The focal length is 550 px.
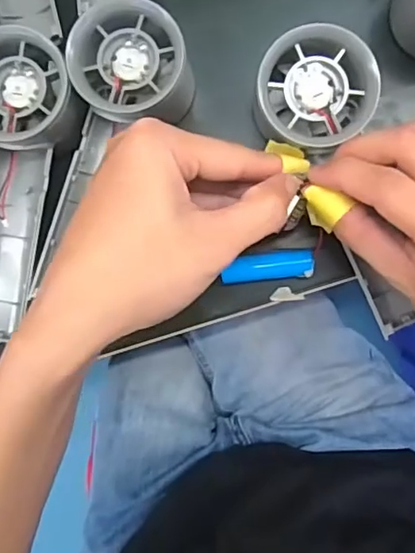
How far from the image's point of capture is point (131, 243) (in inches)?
8.39

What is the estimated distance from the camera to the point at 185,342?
505mm

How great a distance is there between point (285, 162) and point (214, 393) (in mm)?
291

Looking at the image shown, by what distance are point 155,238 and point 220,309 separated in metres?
0.113

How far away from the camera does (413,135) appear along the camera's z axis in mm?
221

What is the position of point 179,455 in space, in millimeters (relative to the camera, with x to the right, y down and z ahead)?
(-22, 147, 480)

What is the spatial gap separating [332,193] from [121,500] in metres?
0.322

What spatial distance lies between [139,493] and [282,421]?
5.00 inches

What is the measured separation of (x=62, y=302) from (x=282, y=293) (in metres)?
0.136

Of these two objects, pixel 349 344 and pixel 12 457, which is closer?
pixel 12 457

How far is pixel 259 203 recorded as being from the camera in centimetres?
22.9

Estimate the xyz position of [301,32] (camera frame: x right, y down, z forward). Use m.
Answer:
(0.045, -0.115, 0.243)

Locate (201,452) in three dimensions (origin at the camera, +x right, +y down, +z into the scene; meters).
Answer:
(-0.004, 0.141, 0.470)

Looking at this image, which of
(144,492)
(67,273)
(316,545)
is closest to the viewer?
(67,273)

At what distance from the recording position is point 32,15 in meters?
0.298

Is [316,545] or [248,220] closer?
[248,220]

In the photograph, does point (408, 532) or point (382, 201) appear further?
point (408, 532)

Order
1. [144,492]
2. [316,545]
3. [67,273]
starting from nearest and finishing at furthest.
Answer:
[67,273] → [316,545] → [144,492]

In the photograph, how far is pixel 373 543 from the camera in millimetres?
398

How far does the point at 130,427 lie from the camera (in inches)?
18.64

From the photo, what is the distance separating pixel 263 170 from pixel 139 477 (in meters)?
0.315

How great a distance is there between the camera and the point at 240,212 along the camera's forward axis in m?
0.227

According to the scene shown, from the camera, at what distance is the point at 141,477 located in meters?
0.469
